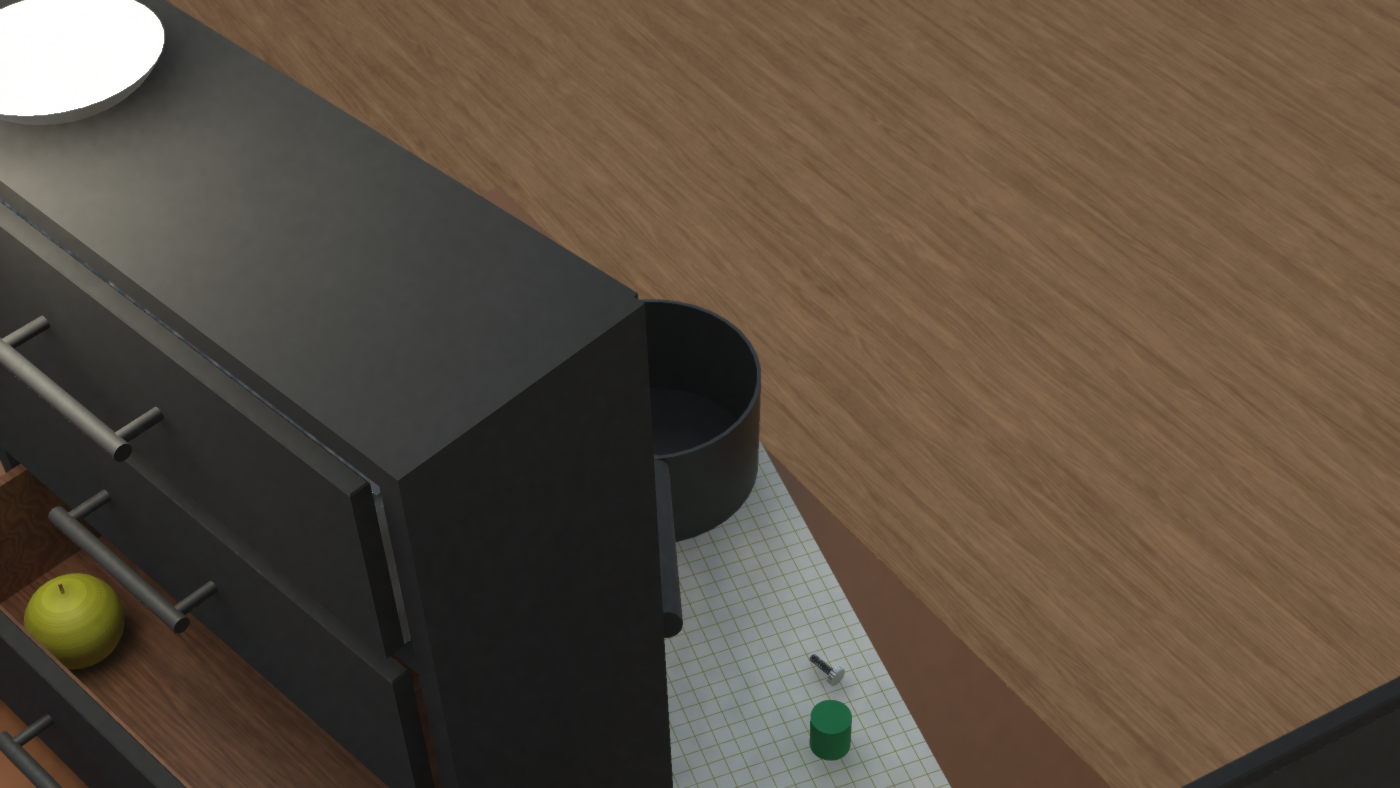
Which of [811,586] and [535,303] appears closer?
[535,303]

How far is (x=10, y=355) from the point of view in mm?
1046

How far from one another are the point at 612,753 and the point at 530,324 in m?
0.333

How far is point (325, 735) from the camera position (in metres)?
1.290

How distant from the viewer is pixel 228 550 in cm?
106.4

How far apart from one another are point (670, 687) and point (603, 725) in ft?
0.671

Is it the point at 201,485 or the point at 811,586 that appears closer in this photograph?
the point at 201,485

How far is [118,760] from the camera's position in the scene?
45.43 inches

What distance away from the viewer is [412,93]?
310.5cm

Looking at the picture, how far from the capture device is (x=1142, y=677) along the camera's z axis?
2248mm

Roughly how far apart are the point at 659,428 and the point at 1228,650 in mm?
1045

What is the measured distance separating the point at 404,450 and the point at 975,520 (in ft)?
5.324

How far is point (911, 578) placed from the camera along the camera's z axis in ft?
7.751

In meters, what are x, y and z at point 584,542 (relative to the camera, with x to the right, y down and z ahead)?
(-0.061, 0.079, 1.018)

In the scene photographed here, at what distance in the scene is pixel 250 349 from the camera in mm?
935

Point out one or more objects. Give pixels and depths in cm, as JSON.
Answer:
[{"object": "bowl", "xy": [73, 57], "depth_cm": 110.8}, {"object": "cylinder", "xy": [830, 730], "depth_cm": 127.0}]

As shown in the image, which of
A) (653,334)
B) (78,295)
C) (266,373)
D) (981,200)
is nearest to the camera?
(266,373)

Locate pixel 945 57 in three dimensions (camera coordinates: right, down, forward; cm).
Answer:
(40.1, -54.9, 314.1)
